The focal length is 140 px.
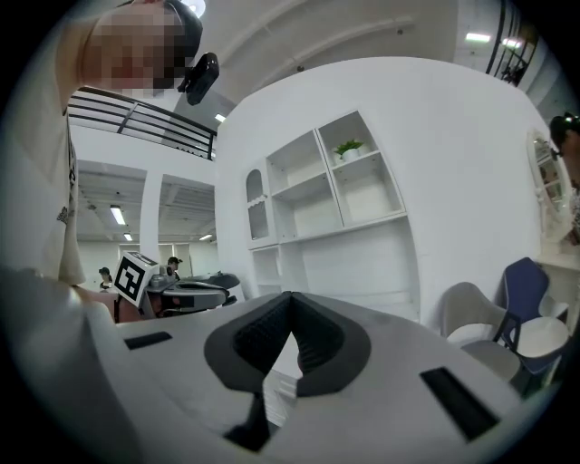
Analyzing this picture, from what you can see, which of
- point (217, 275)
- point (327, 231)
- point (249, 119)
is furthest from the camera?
point (249, 119)

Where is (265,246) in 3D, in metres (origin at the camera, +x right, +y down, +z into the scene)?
(-0.179, 0.127, 0.897)

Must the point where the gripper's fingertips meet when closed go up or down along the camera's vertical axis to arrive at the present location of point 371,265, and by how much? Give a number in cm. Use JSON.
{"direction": "down", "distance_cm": 17.7}

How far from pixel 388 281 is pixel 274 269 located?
856mm

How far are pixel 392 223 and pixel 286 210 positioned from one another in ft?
2.32

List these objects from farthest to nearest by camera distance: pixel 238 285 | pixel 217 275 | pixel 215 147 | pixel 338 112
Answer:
pixel 215 147 > pixel 238 285 > pixel 217 275 > pixel 338 112

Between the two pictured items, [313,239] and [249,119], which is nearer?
[313,239]

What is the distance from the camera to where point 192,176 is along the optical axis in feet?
5.32

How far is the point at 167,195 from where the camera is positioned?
1903mm

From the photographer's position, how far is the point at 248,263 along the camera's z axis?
1.32m

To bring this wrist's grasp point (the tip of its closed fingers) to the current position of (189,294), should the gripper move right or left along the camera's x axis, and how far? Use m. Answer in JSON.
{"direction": "left", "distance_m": 0.155}

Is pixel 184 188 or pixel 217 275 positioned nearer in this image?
pixel 217 275

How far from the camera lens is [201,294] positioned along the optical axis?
18.4 centimetres

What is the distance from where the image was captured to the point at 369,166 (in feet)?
2.16

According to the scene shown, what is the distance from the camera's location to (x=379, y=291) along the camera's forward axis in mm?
719

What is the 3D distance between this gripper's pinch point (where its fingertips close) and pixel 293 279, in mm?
811

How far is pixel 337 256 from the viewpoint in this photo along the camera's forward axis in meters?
0.88

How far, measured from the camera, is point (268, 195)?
886mm

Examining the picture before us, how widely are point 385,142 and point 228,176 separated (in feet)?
5.66

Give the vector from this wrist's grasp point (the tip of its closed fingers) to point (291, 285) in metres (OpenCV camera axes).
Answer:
(-0.002, 0.314, 0.732)

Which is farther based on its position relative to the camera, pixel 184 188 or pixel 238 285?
pixel 184 188

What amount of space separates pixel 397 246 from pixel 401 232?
8.7 centimetres

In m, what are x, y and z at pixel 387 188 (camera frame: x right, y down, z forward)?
(0.533, -0.220, 0.666)

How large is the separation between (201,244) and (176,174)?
5549 mm

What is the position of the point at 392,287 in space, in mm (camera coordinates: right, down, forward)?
(601, 360, 676)

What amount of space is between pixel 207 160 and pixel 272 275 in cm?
203.4

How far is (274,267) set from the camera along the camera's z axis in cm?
113.7
